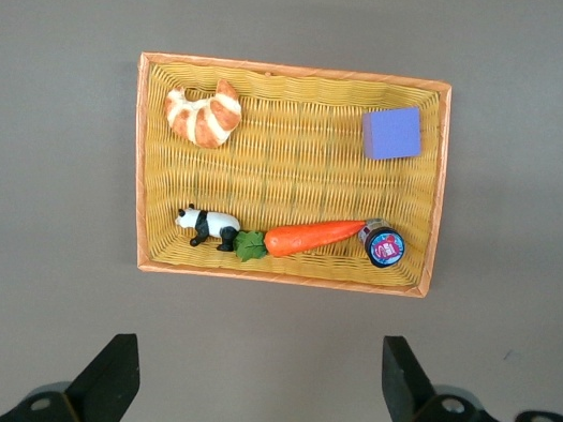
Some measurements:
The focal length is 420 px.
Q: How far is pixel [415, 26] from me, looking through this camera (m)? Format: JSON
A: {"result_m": 0.566}
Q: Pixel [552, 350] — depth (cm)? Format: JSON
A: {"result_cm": 63.7}
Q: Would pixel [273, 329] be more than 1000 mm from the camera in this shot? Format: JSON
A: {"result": false}
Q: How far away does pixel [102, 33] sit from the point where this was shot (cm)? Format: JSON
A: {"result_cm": 57.7}
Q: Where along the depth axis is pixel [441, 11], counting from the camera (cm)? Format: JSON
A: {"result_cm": 56.2}
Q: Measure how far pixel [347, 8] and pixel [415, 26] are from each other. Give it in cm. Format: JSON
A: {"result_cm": 9.7}
